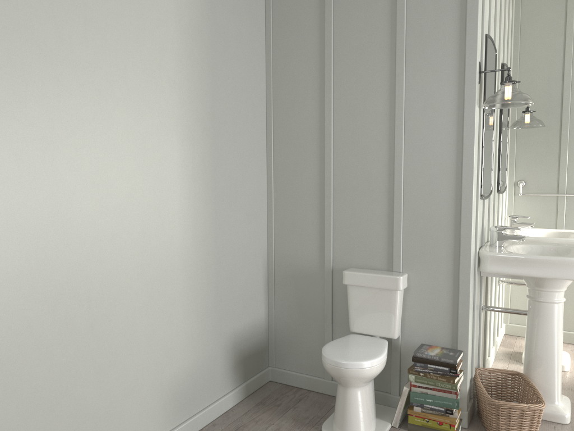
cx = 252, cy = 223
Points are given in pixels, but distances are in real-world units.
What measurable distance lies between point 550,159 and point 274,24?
7.82ft

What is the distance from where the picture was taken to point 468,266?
2.48 metres

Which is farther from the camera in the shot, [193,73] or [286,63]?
[286,63]

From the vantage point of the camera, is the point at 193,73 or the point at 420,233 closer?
the point at 193,73

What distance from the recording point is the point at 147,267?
2214 mm

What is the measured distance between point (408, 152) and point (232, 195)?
0.96 metres

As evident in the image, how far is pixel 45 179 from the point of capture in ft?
5.78

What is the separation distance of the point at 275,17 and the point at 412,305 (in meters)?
1.83

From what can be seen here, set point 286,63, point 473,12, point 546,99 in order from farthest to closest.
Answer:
point 546,99 > point 286,63 > point 473,12

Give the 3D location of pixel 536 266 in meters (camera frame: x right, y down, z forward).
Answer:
(1.41, 0.22, 2.46)

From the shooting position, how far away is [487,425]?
250 centimetres

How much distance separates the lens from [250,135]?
2.88 meters

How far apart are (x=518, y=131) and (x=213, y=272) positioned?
277 cm

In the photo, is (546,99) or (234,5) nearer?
(234,5)

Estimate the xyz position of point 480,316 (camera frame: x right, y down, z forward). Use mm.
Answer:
(1311, 535, 2852)

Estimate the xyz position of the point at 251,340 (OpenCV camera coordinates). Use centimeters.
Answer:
(0, 71, 299)

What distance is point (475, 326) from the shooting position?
2645mm

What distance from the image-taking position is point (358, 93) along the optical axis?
271cm

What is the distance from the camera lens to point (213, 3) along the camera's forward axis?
2.54 m

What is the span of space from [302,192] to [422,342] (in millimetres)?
1063

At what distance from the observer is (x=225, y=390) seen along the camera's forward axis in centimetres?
277

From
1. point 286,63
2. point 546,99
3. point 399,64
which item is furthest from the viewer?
point 546,99

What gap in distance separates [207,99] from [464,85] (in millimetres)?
1269
